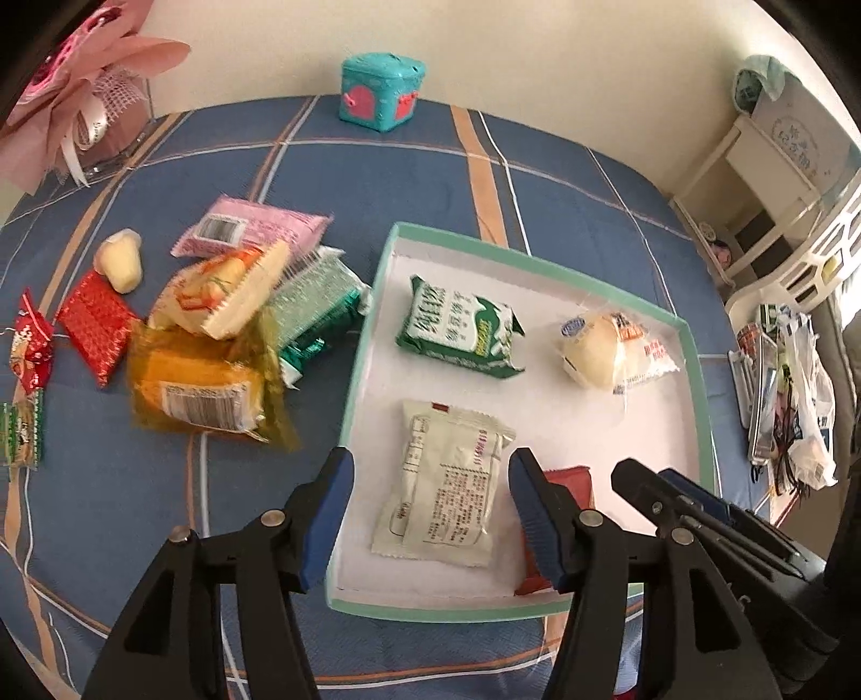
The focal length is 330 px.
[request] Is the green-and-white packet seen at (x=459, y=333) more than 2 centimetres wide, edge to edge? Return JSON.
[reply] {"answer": true}
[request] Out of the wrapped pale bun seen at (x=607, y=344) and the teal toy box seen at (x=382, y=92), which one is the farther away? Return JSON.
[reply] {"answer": "teal toy box"}
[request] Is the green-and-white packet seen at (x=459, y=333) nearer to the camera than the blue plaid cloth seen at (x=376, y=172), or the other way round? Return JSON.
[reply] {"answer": "green-and-white packet"}
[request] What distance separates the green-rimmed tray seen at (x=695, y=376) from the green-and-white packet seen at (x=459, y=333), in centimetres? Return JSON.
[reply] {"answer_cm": 24.0}
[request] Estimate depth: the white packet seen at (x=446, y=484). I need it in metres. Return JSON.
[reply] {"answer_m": 0.161}
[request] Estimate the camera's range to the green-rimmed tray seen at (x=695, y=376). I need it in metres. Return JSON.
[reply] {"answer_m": 0.237}
